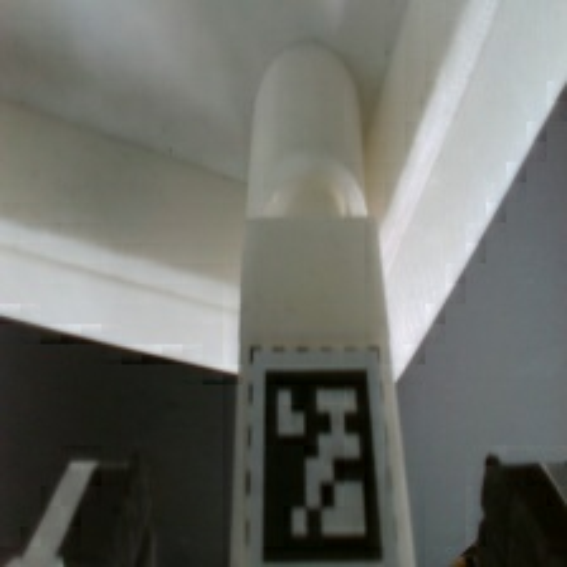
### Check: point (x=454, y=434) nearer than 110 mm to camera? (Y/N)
N

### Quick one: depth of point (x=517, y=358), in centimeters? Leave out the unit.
18.6

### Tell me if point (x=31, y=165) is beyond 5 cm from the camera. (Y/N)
Y

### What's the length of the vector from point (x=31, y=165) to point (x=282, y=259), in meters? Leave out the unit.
0.082

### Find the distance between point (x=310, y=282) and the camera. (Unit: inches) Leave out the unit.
3.4

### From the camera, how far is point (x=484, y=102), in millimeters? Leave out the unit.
88

